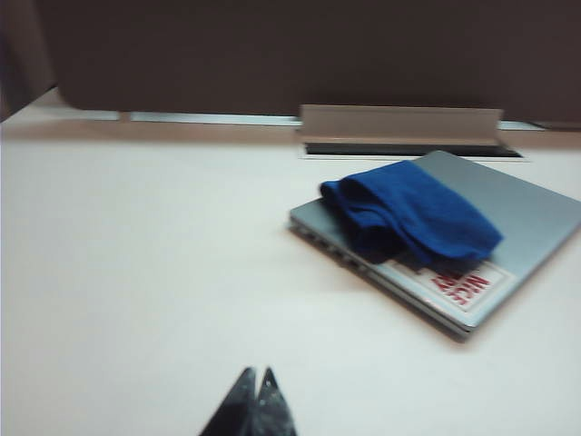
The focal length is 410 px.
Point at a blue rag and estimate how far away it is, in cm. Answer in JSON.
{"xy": [408, 212], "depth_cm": 41.5}
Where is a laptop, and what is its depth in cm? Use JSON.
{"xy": [536, 219], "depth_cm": 48.5}
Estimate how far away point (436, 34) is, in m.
0.69
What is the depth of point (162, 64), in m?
0.69
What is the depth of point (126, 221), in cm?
47.2
